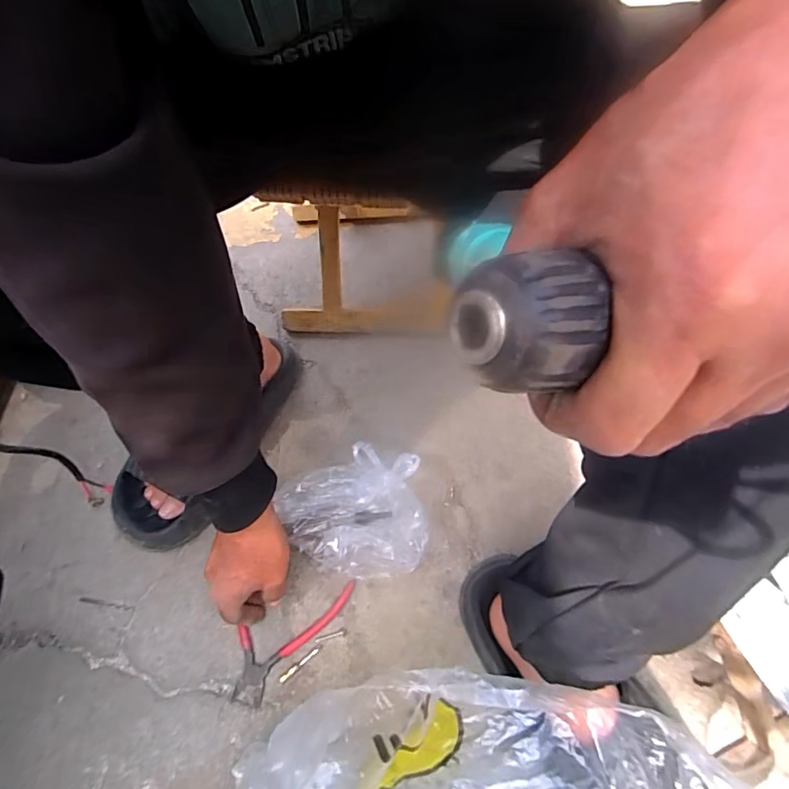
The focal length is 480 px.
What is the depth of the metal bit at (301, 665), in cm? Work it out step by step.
Edges: (278, 682), (320, 646)
Real span: about 5.5 cm
Span in pixels = sqrt((320 - 278)^2 + (682 - 646)^2) = 55 px
Distance = focal length * real span / span in pixels = 480 * 5.5 / 55 = 48.0 cm
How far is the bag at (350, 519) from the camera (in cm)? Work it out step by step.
Edges: (276, 510), (424, 511)
Real span: about 16.6 cm
Span in pixels = sqrt((424 - 276)^2 + (511 - 510)^2) = 148 px
Distance = focal length * real span / span in pixels = 480 * 16.6 / 148 = 53.8 cm
